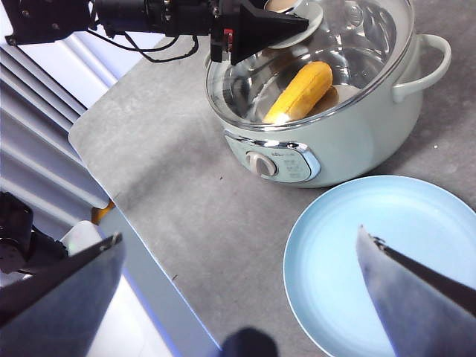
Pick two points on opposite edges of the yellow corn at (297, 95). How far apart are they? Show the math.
Actual span ~ 4.4 cm
Endpoints: (287, 86), (312, 108)
Span in the image = sqrt((312 - 287)**2 + (108 - 86)**2) = 33 px
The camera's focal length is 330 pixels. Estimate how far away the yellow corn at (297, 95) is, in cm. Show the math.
Depth = focal length * actual span / span in the image = 330 * 4.4 / 33 = 44.0 cm
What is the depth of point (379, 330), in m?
0.319
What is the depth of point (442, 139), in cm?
39.9
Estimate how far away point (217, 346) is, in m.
0.381
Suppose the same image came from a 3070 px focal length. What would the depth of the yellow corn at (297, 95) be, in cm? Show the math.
Depth = focal length * actual span / span in the image = 3070 * 4.4 / 33 = 409.3 cm
